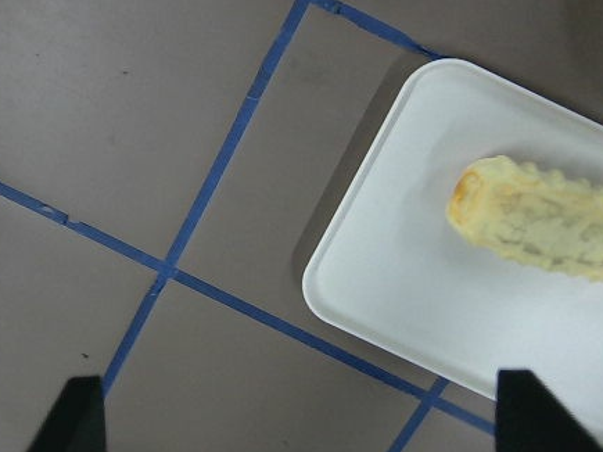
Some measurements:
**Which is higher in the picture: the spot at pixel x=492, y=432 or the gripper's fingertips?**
The gripper's fingertips.

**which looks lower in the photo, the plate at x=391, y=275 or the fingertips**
The fingertips.

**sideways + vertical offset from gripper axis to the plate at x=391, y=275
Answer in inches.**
3.8 inches to the right / 2.8 inches down.

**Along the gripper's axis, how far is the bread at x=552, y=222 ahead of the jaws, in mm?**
~269 millimetres.

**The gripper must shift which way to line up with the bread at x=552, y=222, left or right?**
Right.

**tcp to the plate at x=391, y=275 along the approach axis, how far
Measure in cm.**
~32.6 centimetres.

